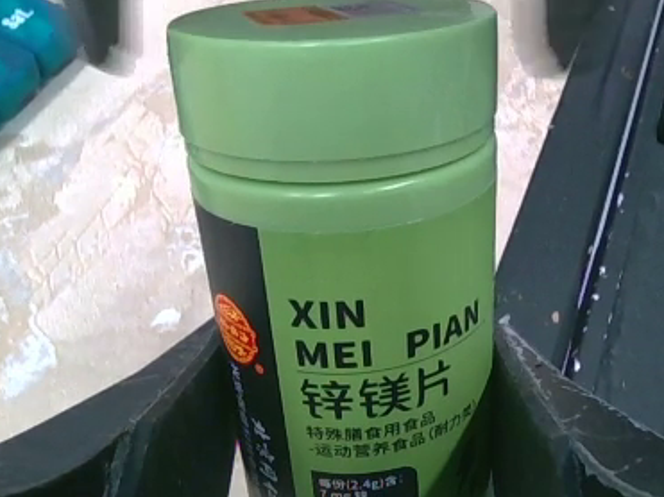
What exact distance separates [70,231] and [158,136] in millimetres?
56

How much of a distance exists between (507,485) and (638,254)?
0.207 m

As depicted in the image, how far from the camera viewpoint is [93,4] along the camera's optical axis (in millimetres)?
100

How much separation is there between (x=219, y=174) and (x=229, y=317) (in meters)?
0.024

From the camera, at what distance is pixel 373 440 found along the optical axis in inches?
4.33

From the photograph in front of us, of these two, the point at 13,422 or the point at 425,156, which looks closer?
the point at 425,156

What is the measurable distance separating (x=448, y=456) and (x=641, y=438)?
0.039m

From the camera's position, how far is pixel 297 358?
10.5 cm

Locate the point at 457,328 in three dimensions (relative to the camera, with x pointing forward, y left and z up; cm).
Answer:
(10.8, -2.0, -1.2)

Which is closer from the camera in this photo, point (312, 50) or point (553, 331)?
point (312, 50)

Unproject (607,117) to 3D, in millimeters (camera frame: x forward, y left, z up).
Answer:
(344, -141, 68)

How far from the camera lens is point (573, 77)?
35.6 centimetres

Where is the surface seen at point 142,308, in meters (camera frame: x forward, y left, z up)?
(0.267, 0.070, -0.022)

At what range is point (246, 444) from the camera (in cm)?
12.4

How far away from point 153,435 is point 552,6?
0.279ft

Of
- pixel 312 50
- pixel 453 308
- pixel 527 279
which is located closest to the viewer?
pixel 312 50

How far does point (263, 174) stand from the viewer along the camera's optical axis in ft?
0.304

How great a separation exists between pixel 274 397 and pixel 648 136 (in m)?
0.290

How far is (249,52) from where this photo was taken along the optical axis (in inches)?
3.39

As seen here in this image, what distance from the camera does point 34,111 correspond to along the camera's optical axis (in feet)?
1.011

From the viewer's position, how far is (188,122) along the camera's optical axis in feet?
0.322

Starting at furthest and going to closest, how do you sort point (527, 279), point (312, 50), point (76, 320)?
point (527, 279)
point (76, 320)
point (312, 50)

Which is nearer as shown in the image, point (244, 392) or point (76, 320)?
point (244, 392)
